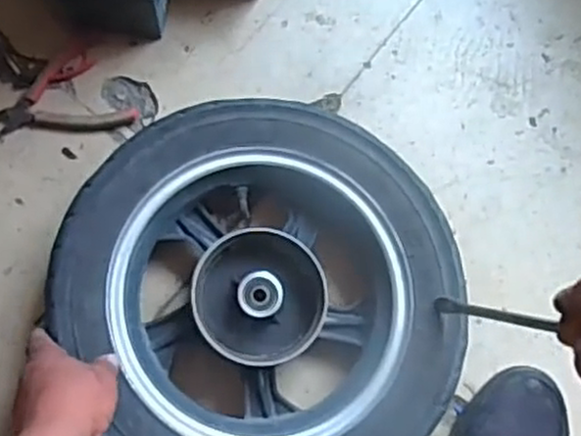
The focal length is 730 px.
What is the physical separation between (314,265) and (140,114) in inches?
9.76

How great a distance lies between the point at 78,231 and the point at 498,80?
1.535 ft

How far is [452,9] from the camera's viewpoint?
81.0cm

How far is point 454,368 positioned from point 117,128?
0.400 metres

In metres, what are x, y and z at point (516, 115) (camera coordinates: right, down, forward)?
(0.238, -0.110, 0.792)

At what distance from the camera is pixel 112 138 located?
75.0cm

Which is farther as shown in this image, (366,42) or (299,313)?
(366,42)

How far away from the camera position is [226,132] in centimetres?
67.8

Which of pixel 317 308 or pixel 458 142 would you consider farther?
pixel 458 142

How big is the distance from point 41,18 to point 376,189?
397 mm

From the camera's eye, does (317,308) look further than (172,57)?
No

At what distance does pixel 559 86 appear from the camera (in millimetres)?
800

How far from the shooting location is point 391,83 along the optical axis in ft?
2.583

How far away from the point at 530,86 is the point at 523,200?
126mm

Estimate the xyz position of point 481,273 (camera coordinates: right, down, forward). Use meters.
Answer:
(0.189, 0.055, 0.752)

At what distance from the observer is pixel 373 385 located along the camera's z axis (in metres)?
0.658

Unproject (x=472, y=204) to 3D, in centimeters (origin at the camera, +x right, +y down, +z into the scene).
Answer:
(18.5, -1.5, 76.6)

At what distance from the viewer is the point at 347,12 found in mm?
797

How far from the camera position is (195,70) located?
0.768 metres

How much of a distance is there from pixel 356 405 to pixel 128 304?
219mm

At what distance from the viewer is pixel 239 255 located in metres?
0.699
